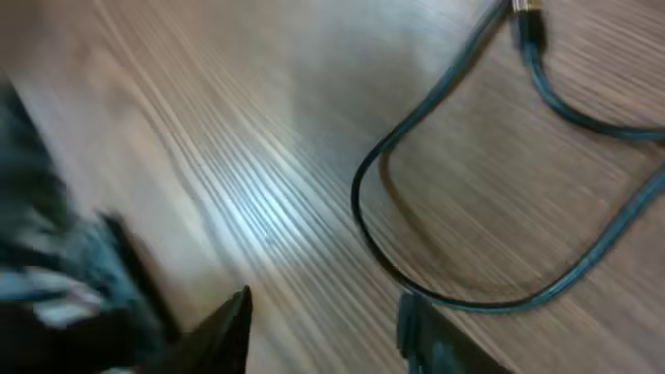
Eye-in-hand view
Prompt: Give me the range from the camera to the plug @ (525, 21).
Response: The depth is 18.6cm.

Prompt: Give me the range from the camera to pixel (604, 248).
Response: The depth is 16.7cm.

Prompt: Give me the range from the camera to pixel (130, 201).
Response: The depth is 38.9cm.

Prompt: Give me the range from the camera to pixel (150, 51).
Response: The depth is 37.8cm.

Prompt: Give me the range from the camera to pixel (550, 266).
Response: The depth is 18.0cm.

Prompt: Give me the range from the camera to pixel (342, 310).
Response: The depth is 24.3cm.

